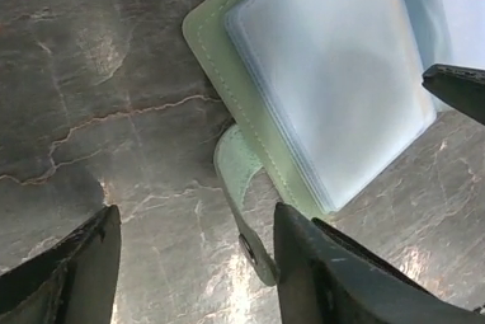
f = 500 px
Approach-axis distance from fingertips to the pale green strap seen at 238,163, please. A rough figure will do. ~0.03 m
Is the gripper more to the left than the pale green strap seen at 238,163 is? yes
